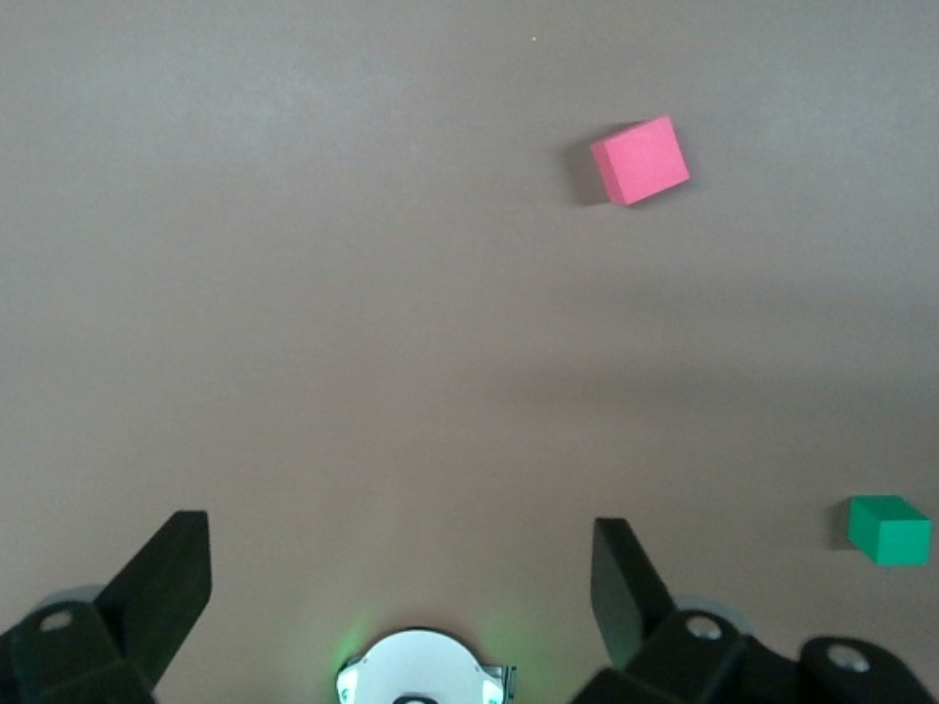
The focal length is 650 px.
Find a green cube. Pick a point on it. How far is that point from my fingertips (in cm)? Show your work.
Where the fingertips would meet: pixel (401, 553), depth ≈ 16.4 cm
Green cube: pixel (887, 528), depth ≈ 63.9 cm
Forward = object depth - fingertip depth = 63.9 - 16.4 = 47.5 cm
Right of the fingertips ≈ 45.0 cm
Down from the fingertips ≈ 15.6 cm
Distance = √(forward² + right² + down²) = √(47.5² + 45.0² + 15.6²) = 67.3 cm
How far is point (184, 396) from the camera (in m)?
0.688
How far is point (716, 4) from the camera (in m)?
0.596
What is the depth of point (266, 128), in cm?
63.2
